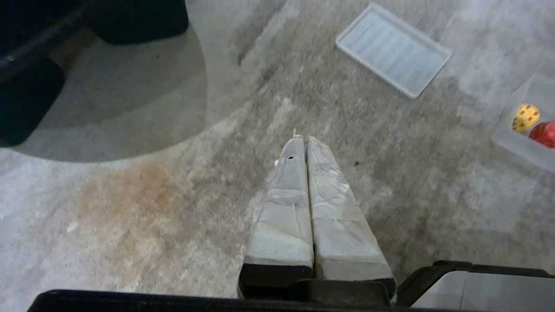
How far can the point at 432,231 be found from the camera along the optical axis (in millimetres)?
633

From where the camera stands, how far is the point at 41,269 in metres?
0.627

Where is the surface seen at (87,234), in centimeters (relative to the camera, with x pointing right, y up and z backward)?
(-43.6, -16.9, -64.6)

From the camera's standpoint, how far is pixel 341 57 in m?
0.764

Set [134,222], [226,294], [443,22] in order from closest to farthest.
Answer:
[226,294]
[134,222]
[443,22]

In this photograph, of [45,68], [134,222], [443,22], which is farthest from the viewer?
[443,22]

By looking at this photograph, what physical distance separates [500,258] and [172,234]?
28.88 inches

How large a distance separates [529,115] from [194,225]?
81.9 centimetres

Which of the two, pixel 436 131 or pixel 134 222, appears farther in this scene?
pixel 436 131

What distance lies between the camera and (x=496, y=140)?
0.691 metres

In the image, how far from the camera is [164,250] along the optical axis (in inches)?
24.86

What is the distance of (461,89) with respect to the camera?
732 millimetres

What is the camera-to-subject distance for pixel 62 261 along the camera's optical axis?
63.1cm

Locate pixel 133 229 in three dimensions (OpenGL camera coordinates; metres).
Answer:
(-0.329, -0.158, -0.645)

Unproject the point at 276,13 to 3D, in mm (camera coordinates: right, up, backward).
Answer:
(-2, 427, -809)

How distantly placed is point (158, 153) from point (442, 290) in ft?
2.093

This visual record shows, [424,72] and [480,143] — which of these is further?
[424,72]

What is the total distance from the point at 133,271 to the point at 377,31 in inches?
34.21

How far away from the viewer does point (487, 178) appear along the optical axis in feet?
2.182

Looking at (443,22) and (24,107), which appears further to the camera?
(443,22)

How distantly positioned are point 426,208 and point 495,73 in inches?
16.97

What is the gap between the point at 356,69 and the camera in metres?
0.752

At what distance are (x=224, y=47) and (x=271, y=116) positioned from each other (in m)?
0.250
